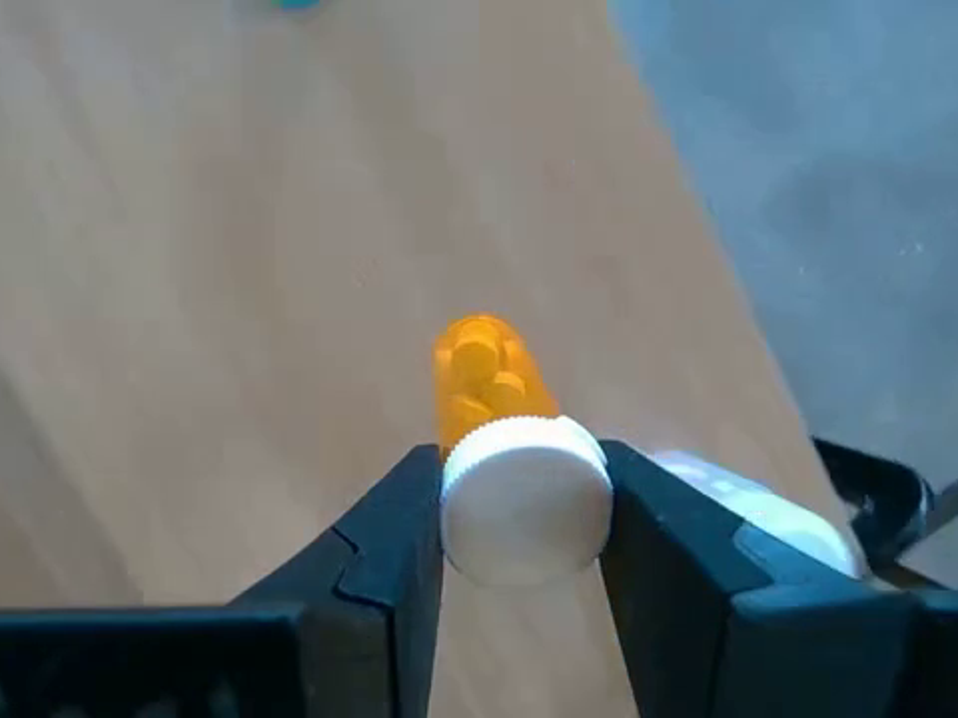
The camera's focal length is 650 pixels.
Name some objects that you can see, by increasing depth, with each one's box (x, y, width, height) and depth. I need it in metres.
1. white bottle: [651, 451, 211, 127], 0.165 m
2. black plastic part: [812, 437, 122, 133], 0.334 m

